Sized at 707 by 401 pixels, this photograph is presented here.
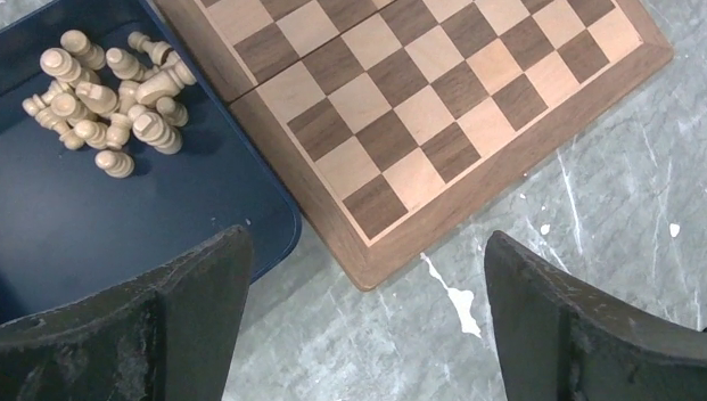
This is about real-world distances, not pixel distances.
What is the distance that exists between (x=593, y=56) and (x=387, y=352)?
9.91 inches

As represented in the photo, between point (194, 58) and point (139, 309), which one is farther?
point (194, 58)

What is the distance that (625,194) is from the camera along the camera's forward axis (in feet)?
1.168

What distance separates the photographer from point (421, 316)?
333 mm

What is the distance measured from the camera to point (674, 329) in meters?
0.074

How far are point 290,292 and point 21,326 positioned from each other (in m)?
0.248

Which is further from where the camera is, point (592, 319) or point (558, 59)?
point (558, 59)

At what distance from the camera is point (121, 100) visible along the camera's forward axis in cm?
30.6

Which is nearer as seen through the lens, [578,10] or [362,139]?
[362,139]

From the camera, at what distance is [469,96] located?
12.69 inches

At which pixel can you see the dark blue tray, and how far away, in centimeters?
[41, 210], 31.3 centimeters

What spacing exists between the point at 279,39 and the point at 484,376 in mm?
262

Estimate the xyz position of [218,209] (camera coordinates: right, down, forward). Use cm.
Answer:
(-8.6, 0.5, 32.3)

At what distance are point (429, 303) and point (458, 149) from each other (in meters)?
0.106

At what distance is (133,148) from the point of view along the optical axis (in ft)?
1.052

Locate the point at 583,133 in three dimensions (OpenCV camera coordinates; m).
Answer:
(0.173, -0.050, 0.356)

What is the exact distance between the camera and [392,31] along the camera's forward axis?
320mm

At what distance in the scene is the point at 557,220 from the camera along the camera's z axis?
349mm
